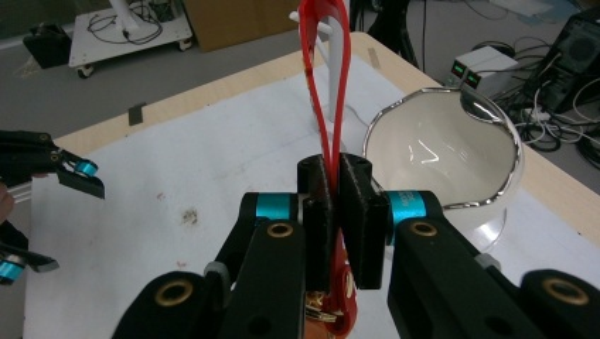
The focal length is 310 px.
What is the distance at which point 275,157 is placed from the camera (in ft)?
1.272

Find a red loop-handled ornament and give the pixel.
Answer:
(326, 106)

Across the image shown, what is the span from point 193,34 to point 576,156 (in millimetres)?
1949

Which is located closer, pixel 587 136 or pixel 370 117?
pixel 370 117

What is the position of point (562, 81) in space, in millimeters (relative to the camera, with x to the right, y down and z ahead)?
(1030, -345, 1197)

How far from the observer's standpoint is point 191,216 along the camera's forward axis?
342 millimetres

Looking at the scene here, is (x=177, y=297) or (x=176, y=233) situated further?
(x=176, y=233)

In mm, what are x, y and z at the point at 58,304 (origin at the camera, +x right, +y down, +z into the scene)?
(-231, 130, 293)

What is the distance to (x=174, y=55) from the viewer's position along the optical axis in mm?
1772

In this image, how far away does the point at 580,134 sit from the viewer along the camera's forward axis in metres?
1.185

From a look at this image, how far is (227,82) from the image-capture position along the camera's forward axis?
52.8 centimetres

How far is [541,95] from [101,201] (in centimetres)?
159.1

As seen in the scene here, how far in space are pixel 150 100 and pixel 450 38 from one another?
5.445ft

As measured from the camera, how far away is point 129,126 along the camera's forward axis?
0.473 m

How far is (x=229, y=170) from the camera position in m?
0.380

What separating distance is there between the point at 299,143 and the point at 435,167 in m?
0.165

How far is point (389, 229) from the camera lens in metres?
0.081

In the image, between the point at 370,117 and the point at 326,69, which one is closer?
the point at 370,117
